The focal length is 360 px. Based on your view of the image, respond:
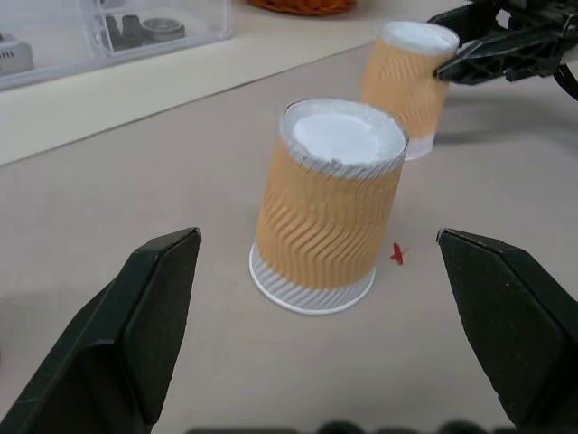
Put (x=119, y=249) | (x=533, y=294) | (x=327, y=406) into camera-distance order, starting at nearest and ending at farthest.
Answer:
(x=533, y=294), (x=327, y=406), (x=119, y=249)

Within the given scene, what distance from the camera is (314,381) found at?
0.499 ft

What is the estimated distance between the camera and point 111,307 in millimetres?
64

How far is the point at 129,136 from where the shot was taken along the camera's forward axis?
27.3 centimetres

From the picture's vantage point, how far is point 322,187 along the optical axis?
14.0cm

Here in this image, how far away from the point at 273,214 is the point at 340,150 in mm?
43

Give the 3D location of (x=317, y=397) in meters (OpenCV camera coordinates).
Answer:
(0.012, 0.075, 0.147)

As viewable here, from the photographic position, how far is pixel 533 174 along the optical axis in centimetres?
27.4

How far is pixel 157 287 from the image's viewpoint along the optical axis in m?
0.072

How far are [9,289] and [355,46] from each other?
1.392 feet

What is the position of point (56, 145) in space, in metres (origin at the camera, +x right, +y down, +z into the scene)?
(-0.171, -0.054, 0.259)

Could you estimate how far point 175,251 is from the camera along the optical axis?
83 millimetres

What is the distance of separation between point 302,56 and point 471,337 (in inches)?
15.22

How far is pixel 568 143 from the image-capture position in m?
0.311

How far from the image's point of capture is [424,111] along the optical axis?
26.0 centimetres

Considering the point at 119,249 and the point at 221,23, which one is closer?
the point at 119,249

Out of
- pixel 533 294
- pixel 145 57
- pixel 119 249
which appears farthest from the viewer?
pixel 145 57

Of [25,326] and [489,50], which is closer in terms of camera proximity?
[25,326]

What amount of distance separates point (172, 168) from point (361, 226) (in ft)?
0.496

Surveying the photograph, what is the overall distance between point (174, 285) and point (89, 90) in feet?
1.034

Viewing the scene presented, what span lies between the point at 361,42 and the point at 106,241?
397mm

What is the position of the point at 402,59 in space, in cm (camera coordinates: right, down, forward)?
(7.7, -10.7, 23.9)

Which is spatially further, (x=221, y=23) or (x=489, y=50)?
(x=221, y=23)
